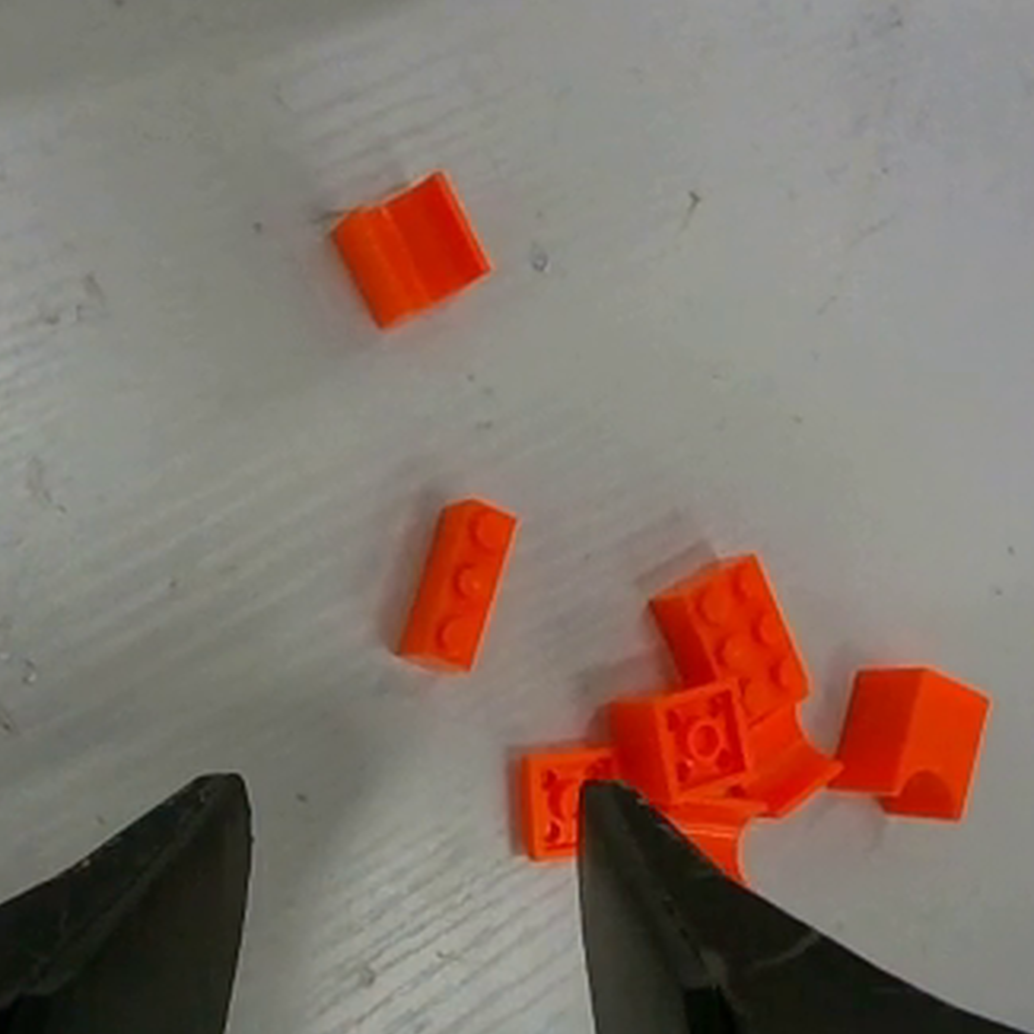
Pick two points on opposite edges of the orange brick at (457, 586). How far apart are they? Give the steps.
Physical size ~ 2.5 cm
Endpoints: (431, 669), (484, 503)
Apparent size = sqrt((484 - 431)**2 + (669 - 503)**2) = 174 px
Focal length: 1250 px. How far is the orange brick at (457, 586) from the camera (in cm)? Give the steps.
Depth = focal length * physical size / apparent size = 1250 * 2.5 / 174 = 18.0 cm
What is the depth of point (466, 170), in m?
0.19
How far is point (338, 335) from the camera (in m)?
0.18
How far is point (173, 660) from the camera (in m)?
0.17
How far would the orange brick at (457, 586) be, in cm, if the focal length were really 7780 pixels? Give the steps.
Depth = focal length * physical size / apparent size = 7780 * 2.5 / 174 = 111.8 cm
